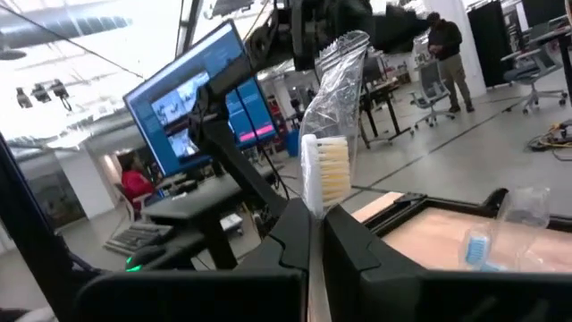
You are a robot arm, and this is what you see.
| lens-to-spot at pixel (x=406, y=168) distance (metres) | 3.65 |
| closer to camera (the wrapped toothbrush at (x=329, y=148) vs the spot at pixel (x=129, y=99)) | wrapped toothbrush at (x=329, y=148) |
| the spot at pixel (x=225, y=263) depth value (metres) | 1.01 |
